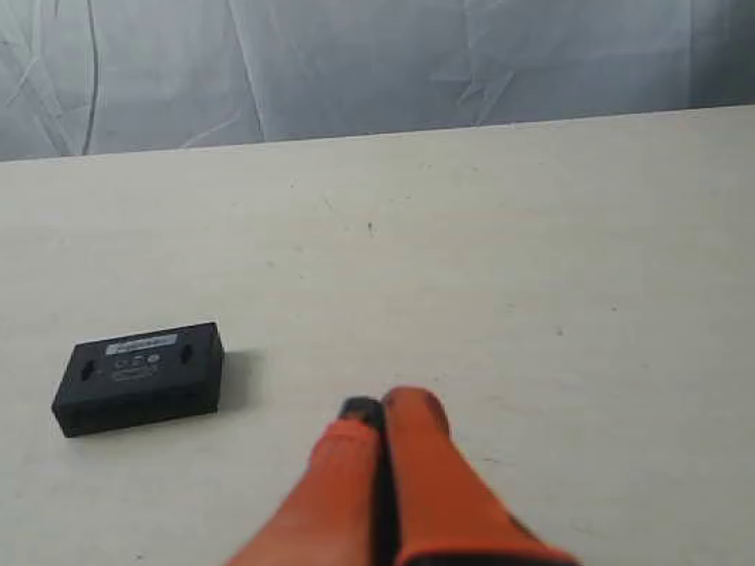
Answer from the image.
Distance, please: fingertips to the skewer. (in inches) Can't see any skewer.
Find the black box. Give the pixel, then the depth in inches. [138, 377], 15.2 inches
